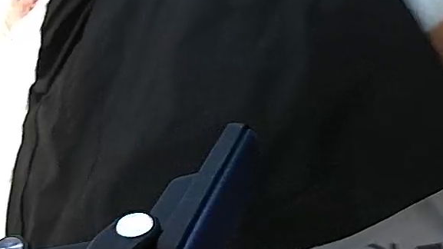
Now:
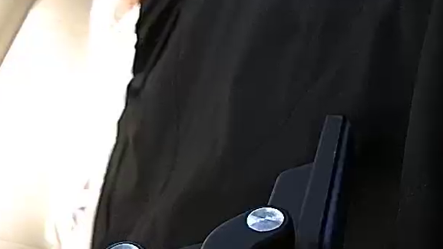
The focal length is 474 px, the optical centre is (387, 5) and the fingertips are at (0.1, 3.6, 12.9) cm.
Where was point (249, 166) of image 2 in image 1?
[190, 149]
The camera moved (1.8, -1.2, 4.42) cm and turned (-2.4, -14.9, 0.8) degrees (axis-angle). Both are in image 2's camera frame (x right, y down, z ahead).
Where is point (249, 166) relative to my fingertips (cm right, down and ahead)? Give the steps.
In image 1: (190, 149)
Lens distortion: too large to triangulate
Depth ≈ 15.4 cm
Right of the camera ≈ -4.8 cm
Down from the camera ≈ 5.6 cm
Offset = (right, down, depth) − fingertips = (-4.8, 5.6, 15.4) − (0.1, 3.6, 12.9) = (-4.9, 2.0, 2.5) cm
Between the fingers? no
